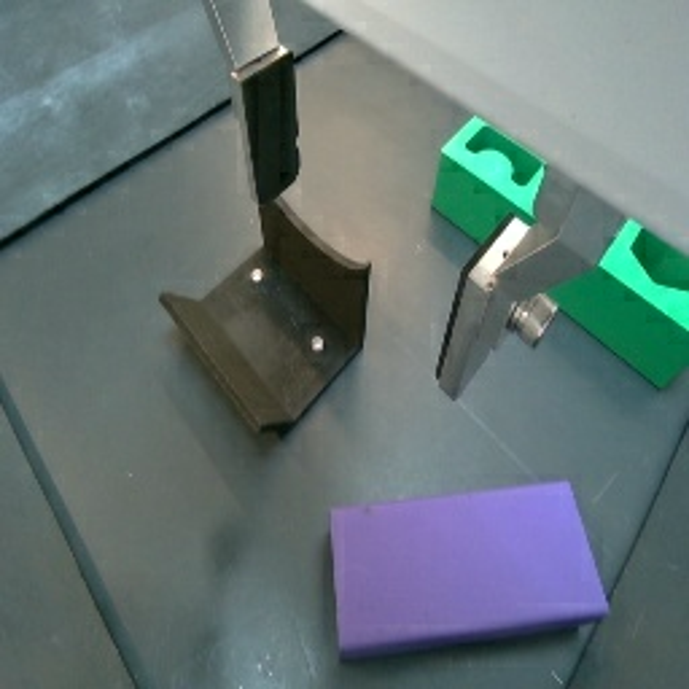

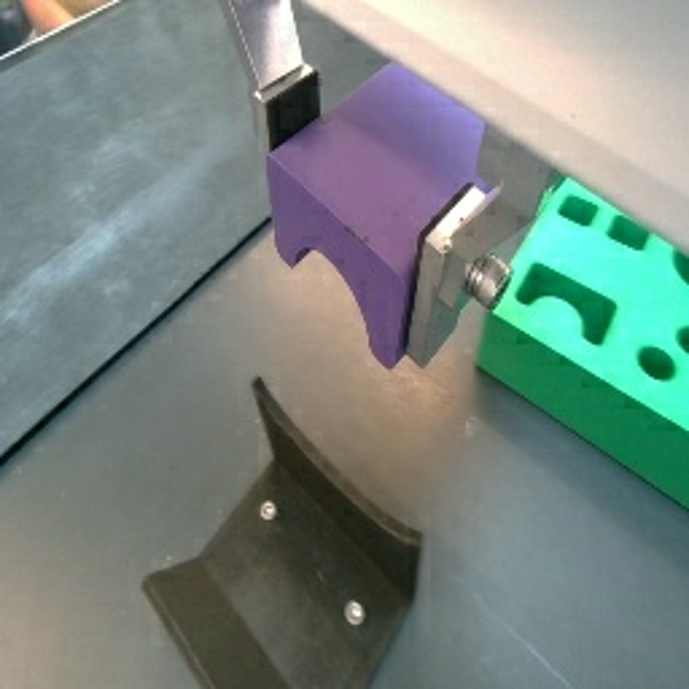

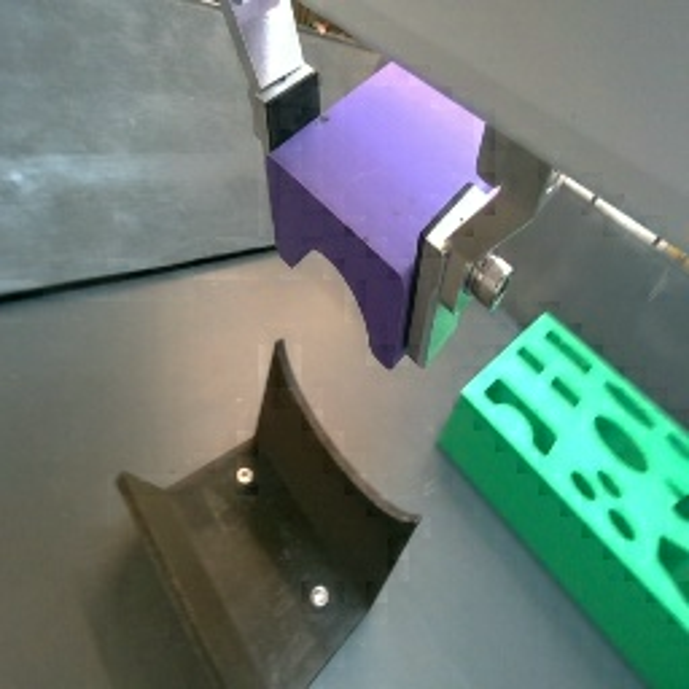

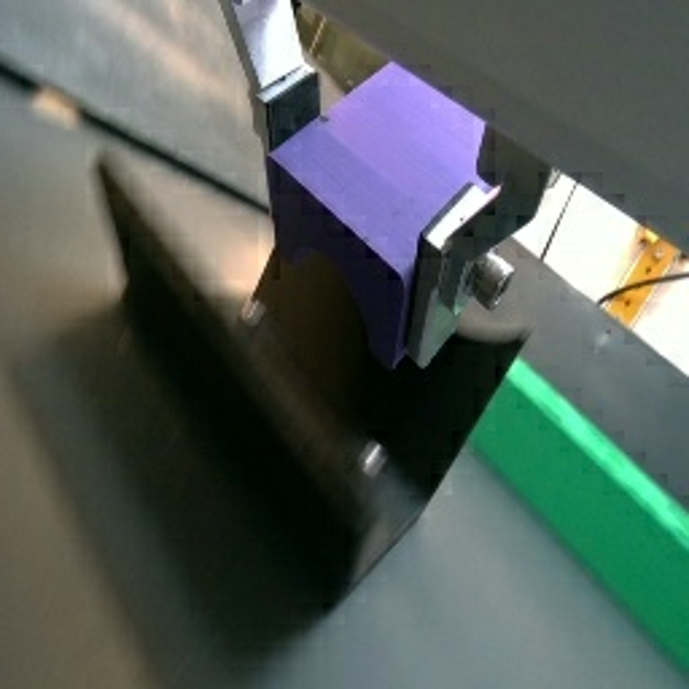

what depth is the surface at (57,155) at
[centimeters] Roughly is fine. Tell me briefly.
Roughly 22cm from the viewpoint.
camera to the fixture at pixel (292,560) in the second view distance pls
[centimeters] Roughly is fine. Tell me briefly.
Roughly 27cm.
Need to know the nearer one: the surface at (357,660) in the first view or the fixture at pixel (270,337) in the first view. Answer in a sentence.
The surface at (357,660) in the first view is nearer.
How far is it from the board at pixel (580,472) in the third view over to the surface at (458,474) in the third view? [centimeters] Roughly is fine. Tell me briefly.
approx 10cm
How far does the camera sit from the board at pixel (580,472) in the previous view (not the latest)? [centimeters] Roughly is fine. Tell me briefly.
Maybe 34cm.
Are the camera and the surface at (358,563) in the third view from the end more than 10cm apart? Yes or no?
yes
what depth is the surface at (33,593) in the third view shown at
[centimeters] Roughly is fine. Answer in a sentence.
I'd say 21cm.
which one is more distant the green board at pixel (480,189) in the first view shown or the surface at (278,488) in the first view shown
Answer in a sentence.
The green board at pixel (480,189) in the first view shown sits farther back.
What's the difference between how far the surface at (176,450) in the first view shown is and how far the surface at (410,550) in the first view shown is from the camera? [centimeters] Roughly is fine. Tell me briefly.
6cm, approximately.
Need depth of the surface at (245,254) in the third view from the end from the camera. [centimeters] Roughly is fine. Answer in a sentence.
Its depth is about 43cm.
